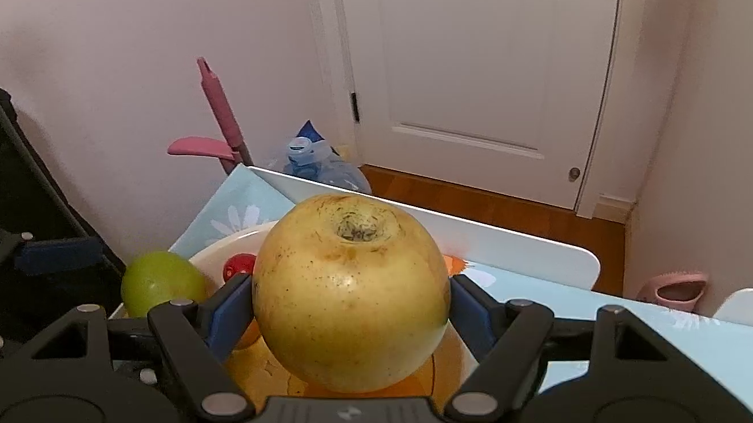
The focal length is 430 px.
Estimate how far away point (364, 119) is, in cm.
143.2
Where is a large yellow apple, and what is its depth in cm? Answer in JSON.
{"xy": [350, 294], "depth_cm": 10.8}
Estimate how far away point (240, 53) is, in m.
0.96
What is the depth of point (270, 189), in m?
0.33
